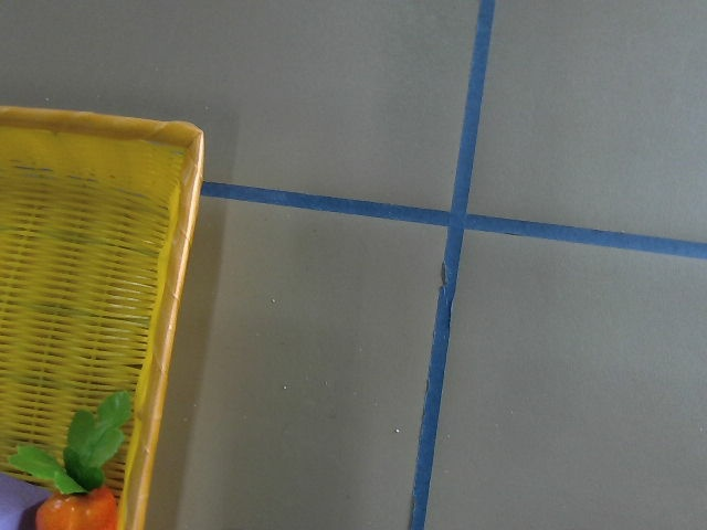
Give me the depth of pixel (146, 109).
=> The range from the camera to pixel (146, 109) is 35.7 centimetres.
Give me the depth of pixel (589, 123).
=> The range from the camera to pixel (589, 123) is 33.5 centimetres.
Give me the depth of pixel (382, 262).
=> The range from the camera to pixel (382, 262) is 33.8 centimetres.
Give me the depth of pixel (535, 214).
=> The range from the camera to pixel (535, 214) is 33.4 centimetres.
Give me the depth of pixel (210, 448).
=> The range from the camera to pixel (210, 448) is 33.6 centimetres.
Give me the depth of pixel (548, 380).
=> The range from the camera to pixel (548, 380) is 32.6 centimetres.
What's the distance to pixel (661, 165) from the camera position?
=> The distance from the camera to pixel (661, 165) is 33.0 centimetres.
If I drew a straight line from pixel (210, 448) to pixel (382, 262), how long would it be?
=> The direct distance between pixel (210, 448) and pixel (382, 262) works out to 16.7 centimetres.
